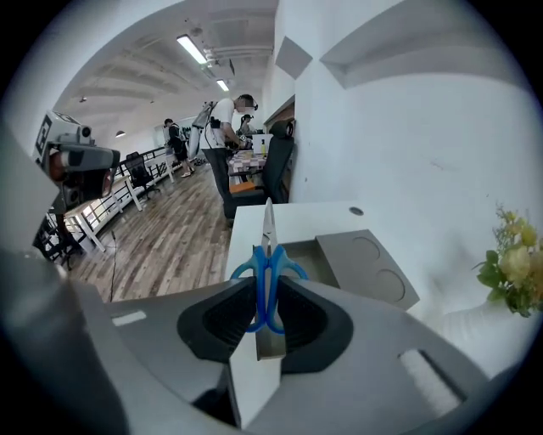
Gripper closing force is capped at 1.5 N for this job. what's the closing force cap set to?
1.5 N

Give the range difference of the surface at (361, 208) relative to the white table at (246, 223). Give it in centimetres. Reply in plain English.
Looks like 8.1 cm.

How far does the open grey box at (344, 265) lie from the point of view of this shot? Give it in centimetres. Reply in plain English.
Its depth is about 25.4 cm.

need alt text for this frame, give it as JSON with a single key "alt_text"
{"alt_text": "Wrist camera view of a gripper holding blue-handled scissors over a grey box on a white table, with people in an office behind"}

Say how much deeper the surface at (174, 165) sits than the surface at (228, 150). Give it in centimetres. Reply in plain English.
Depth difference is 213.0 cm.

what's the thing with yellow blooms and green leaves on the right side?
It's a bunch of flowers in a white vase.

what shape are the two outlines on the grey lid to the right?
Round, like circles

